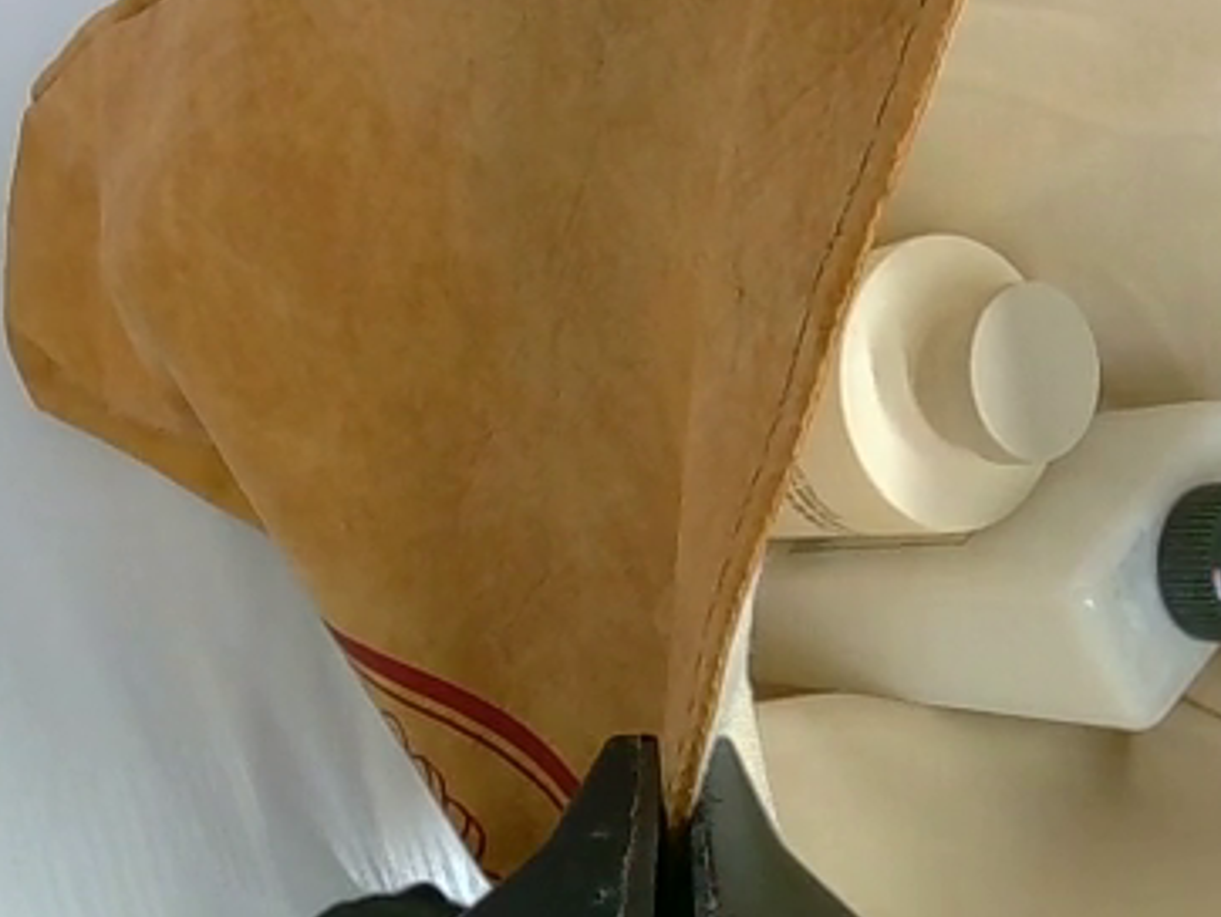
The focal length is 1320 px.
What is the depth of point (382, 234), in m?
0.179
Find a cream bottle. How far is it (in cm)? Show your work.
Location: (962, 382)
Opposite edges: (910, 537), (1006, 259)
Span in the image = √((1006 − 910)² + (537 − 259)²) = 294 px
Actual span ≈ 6.6 cm
Depth = focal length × actual span ÷ span in the image = 1320 × 6.6 ÷ 294 = 29.6 cm
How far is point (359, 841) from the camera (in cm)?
36.3
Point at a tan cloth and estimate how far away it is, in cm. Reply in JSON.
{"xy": [453, 187], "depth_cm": 16.8}
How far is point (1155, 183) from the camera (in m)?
0.284
